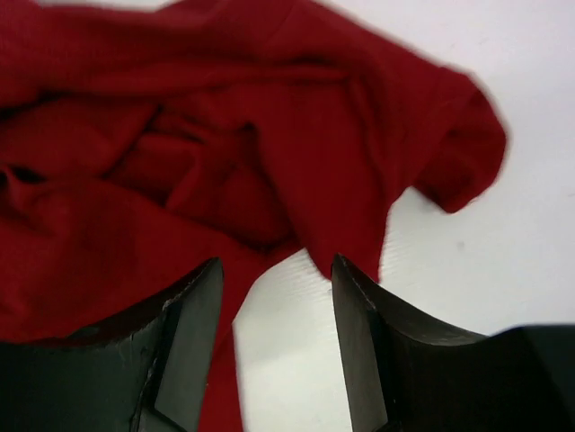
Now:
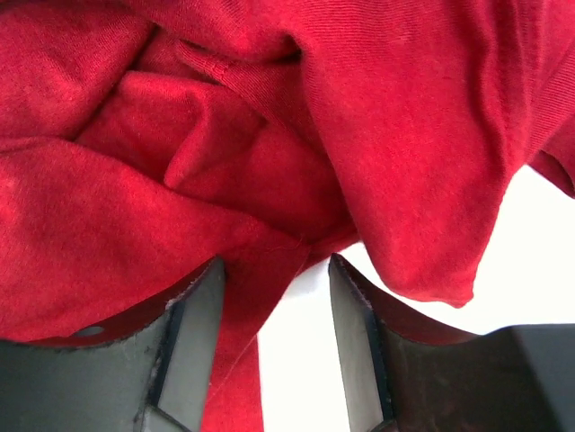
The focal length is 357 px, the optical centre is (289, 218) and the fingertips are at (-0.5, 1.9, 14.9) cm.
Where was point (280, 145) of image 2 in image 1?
[245, 183]
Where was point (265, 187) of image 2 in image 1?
[235, 212]
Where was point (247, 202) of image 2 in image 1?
[223, 222]
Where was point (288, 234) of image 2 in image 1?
[252, 245]
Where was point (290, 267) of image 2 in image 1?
[253, 270]
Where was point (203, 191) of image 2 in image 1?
[193, 214]
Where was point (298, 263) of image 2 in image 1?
[259, 267]
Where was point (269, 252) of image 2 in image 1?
[239, 259]
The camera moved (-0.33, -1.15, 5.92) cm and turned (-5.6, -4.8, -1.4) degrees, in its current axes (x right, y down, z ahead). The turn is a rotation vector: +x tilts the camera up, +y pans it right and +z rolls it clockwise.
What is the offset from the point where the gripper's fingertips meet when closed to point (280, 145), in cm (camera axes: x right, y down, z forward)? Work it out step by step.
Match in image 1: (245, 183)
Lens distortion: small
Corrected for the turn = (245, 183) rotated by (5.6, 4.8, 1.4) degrees = (276, 147)
Parallax in x = 276 - 280 = -4 px, too small to triangulate
Depth ≈ 13.2 cm
Right of the camera = (x - centre x) * depth / focal length = (280 - 289) * 13.2 / 357 = -0.3 cm
Down from the camera = (y - centre y) * depth / focal length = (145 - 218) * 13.2 / 357 = -2.7 cm
From the fingertips = (right, down, depth) - fingertips = (-0.3, -2.7, 13.2) - (-0.5, 1.9, 14.9) = (0.2, -4.6, -1.7) cm
Between the fingers? no
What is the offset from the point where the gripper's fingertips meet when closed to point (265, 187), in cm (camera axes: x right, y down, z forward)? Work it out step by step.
Match in image 1: (235, 212)
Lens distortion: small
Corrected for the turn = (235, 212) rotated by (5.6, 4.8, 1.4) degrees = (266, 176)
Parallax in y = 176 - 187 = -11 px
Pixels from centre = 176 - 218 = -42 px
Depth = (focal length * move down - pixels from centre * move ahead) / parallax = (357 * (-1.15) - (-42) * 5.92) / (-11) = (-410.55 - (-248.64)) / (-11) = -161.91 / (-11) = 14.7 cm
Right of the camera = (x - centre x) * depth / focal length = (265 - 289) * 14.7 / 357 = -1.0 cm
Down from the camera = (y - centre y) * depth / focal length = (187 - 218) * 14.7 / 357 = -1.3 cm
From the fingertips = (right, down, depth) - fingertips = (-1.0, -1.3, 14.7) - (-0.5, 1.9, 14.9) = (-0.5, -3.2, -0.2) cm
Between the fingers? no
